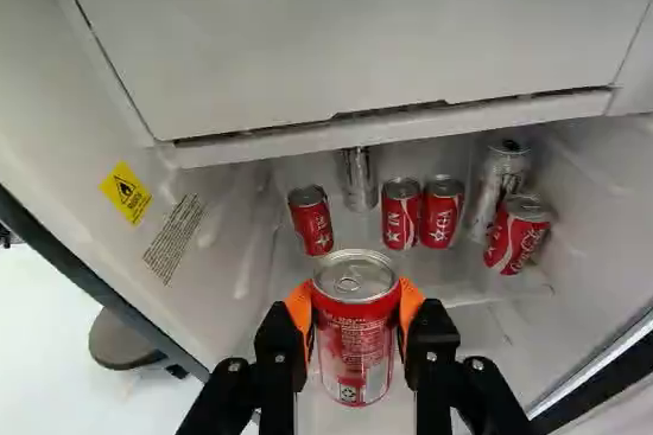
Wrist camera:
Query: Suppose a robot must pull the red drink can located at (522, 219), not push it, so it lines up with the image centre. Which side of the red drink can located at (522, 219) should the gripper hold, right or left?
[a] left
[b] right
Result: a
Query: Which way, leftward or rightward in the camera's view, must the red soda can located at (401, 192) be slid to knock into the red drink can located at (522, 219)?
[a] leftward
[b] rightward
Result: b
